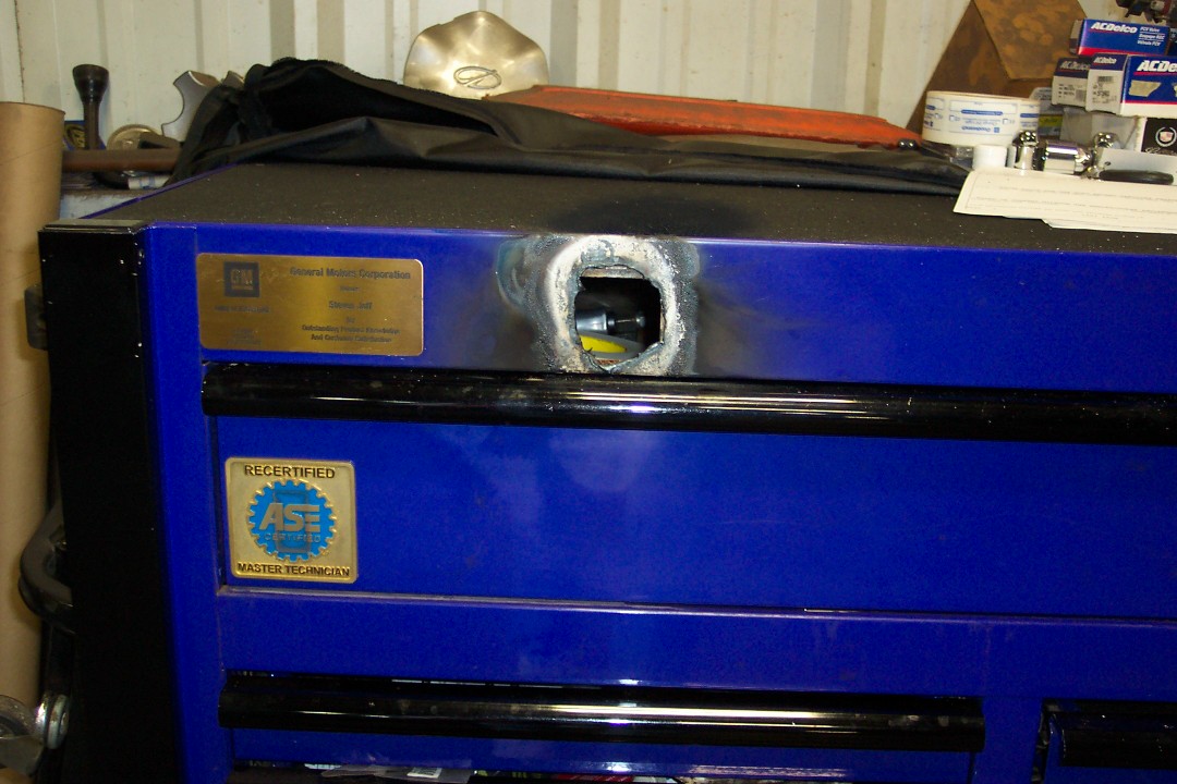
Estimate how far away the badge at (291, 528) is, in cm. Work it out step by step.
Endpoints: (227, 519), (356, 519)
True size ≈ 6.2 cm
Size in pixels = 356 - 227 = 129 px
Focal length ≈ 1240 px
Distance = focal length · true size / size in pixels = 1240 · 6.2 / 129 = 59.6 cm
